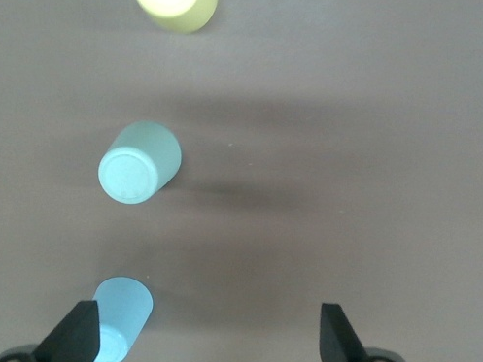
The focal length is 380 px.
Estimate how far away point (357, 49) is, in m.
0.391
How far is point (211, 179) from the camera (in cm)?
43.8
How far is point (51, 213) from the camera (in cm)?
45.3
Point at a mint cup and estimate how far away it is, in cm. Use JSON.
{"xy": [142, 159], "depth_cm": 34.5}
